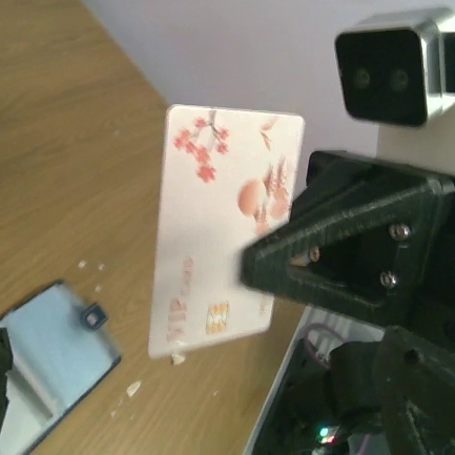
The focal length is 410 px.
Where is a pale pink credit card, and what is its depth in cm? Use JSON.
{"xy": [231, 160], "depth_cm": 13.3}
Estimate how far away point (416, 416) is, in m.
0.082
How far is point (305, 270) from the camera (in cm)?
17.8
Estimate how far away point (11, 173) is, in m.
0.452
